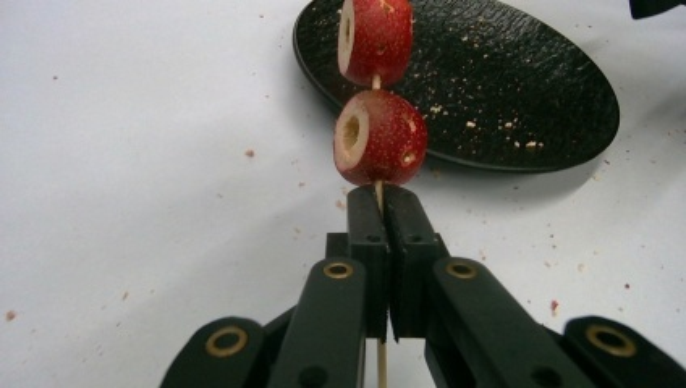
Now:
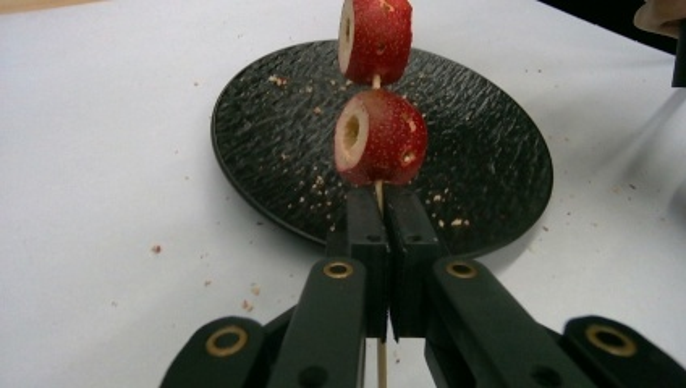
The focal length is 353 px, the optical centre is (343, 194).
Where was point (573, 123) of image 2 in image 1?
[626, 75]
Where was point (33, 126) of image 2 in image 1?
[114, 43]
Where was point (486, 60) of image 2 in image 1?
[536, 14]
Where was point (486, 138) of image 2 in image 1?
[548, 78]
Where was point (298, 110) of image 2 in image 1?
hidden
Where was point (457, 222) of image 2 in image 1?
[531, 143]
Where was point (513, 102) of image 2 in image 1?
[574, 47]
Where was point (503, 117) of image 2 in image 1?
[564, 60]
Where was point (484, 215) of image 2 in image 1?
[555, 141]
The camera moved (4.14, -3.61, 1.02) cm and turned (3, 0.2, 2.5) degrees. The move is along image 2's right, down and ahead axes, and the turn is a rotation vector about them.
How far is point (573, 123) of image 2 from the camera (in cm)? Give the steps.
Match in image 1: (626, 75)
Lens distortion: small
Without the rotation = (626, 75) rotated by (-3, -0.2, -2.5) degrees = (614, 84)
Shift in x = 614 - 573 = 41 px
Pixels from centre = 614 - 343 = 271 px
Depth = (focal length * move right - pixels from centre * move ahead) / shift = (353 * 4.14 - 271 * 1.02) / 41 = (1461.42 - 276.42) / 41 = 1185 / 41 = 28.9 cm
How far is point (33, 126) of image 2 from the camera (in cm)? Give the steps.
Match in image 1: (114, 43)
Lens distortion: small
Without the rotation = (114, 43) rotated by (-3, -0.2, -2.5) degrees = (111, 74)
Shift in x = 111 - 33 = 78 px
Pixels from centre = 111 - 343 = -232 px
Depth = (focal length * move right - pixels from centre * move ahead) / shift = (353 * 4.14 - (-232) * 1.02) / 78 = (1461.42 - (-236.64)) / 78 = 1698.06 / 78 = 21.8 cm
